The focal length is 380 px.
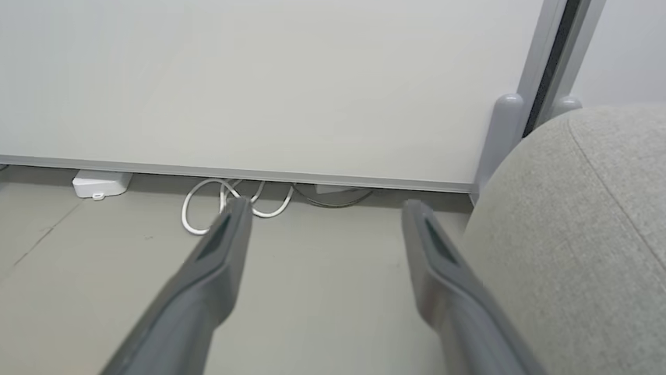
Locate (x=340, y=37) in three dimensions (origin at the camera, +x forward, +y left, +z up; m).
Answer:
(0.530, -0.010, 0.208)

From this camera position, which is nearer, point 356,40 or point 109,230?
point 356,40

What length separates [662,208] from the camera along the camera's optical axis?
0.187 m

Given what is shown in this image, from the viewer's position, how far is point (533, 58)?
20.68 inches

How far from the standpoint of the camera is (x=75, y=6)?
1.760ft

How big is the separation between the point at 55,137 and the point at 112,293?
32.9cm

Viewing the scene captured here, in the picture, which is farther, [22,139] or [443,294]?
[22,139]

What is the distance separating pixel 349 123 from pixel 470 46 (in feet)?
0.675

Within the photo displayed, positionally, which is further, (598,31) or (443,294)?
(598,31)

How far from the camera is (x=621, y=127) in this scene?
255mm

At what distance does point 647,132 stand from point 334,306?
423 millimetres

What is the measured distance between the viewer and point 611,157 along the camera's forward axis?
23.3 cm

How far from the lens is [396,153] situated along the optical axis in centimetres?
63.3

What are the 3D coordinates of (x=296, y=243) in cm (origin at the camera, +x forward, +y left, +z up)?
(65.0, 6.4, -9.6)

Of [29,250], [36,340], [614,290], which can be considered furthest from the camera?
[29,250]

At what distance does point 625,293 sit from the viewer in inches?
6.66

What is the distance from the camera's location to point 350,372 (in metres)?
0.472

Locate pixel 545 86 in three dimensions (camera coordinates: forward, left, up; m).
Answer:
(0.557, -0.310, 0.147)

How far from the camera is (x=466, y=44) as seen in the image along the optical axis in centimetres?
52.1

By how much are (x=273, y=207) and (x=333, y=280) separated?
0.205 metres

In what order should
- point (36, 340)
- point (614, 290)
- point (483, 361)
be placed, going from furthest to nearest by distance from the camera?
point (36, 340) > point (614, 290) > point (483, 361)

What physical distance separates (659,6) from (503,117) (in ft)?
0.738

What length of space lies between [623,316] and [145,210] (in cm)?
72.9
